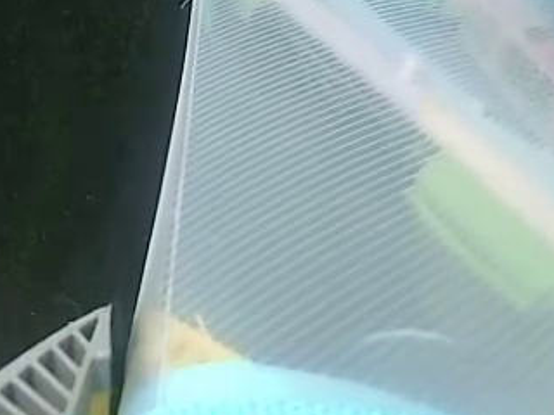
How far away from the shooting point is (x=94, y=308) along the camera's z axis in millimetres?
258

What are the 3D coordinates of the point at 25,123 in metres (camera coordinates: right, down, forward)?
(-0.085, -0.028, 0.260)

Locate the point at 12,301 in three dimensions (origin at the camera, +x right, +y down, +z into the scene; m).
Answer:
(-0.088, 0.032, 0.256)

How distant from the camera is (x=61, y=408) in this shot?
4.07 inches

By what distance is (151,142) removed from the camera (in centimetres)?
26.2

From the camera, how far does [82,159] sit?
260 millimetres

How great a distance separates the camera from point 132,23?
0.265 m

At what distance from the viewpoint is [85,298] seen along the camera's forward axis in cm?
25.8

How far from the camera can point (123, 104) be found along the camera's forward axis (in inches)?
10.35

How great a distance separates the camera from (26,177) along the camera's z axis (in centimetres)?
25.9

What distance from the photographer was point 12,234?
257mm
